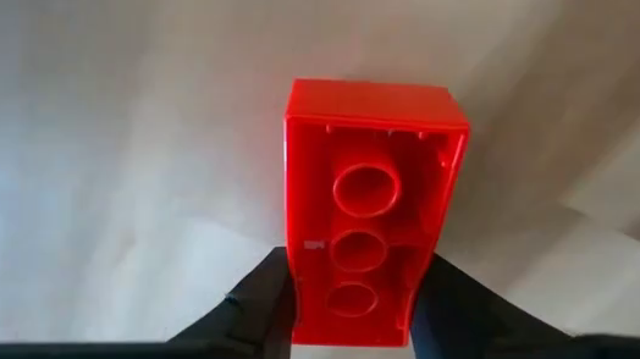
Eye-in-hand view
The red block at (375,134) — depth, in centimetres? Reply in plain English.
Relative to the camera, the red block at (375,134) sits at a depth of 7.5 centimetres.

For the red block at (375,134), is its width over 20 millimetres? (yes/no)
yes

